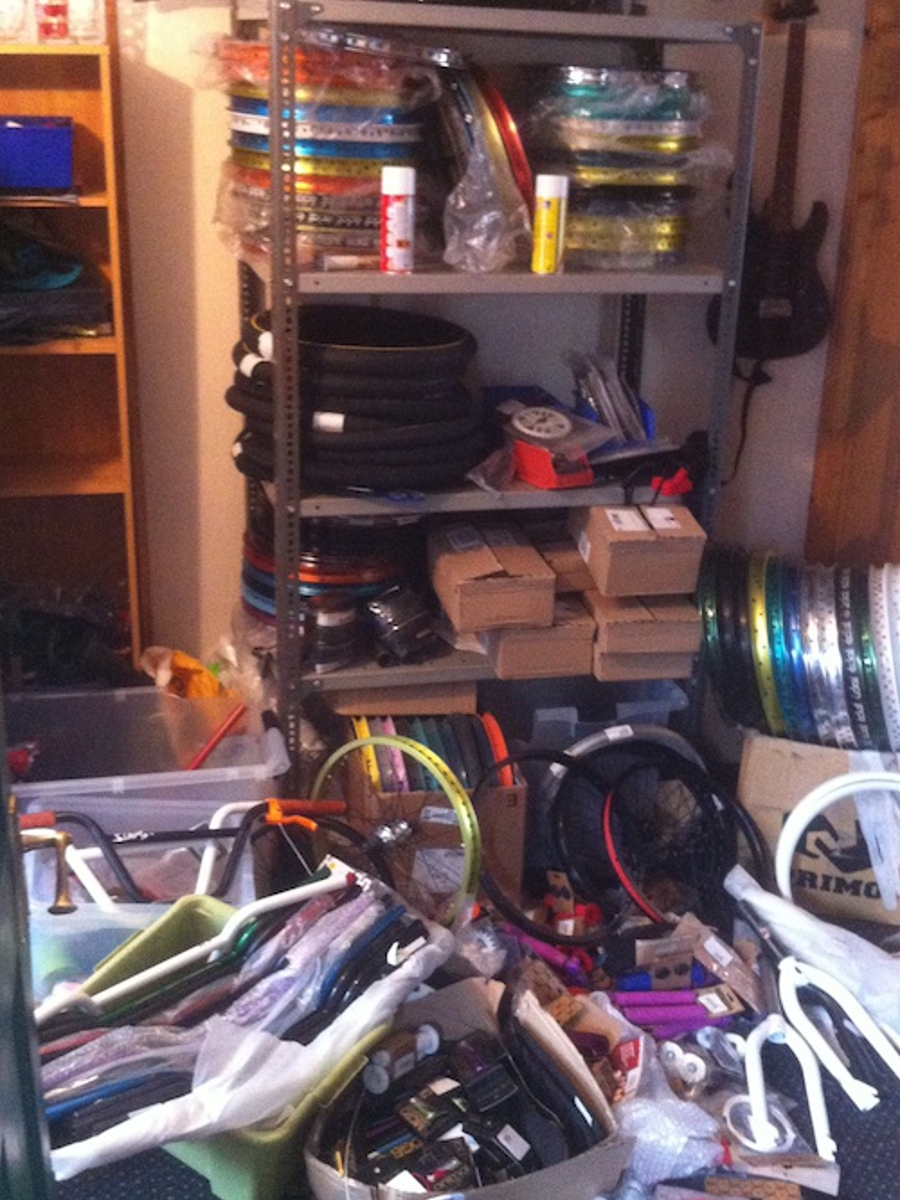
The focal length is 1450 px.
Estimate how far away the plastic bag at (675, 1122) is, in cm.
245.1
